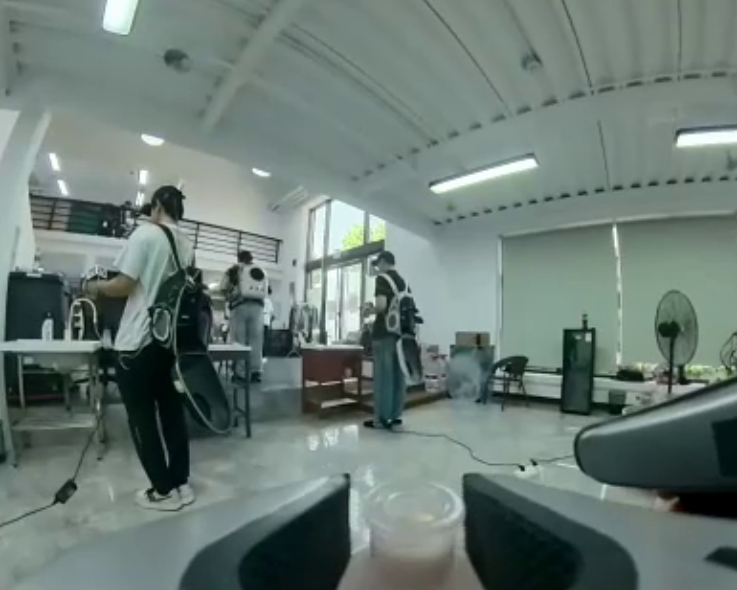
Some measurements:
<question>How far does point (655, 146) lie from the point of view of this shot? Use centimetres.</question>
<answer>about 205.7cm</answer>
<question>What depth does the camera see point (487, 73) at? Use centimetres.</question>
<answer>about 193.4cm</answer>
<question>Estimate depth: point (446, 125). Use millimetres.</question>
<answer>about 2655mm</answer>
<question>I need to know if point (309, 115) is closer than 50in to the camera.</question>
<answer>no</answer>
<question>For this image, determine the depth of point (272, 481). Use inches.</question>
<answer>about 65.5in</answer>
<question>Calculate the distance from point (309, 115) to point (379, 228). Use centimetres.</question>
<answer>about 321.2cm</answer>
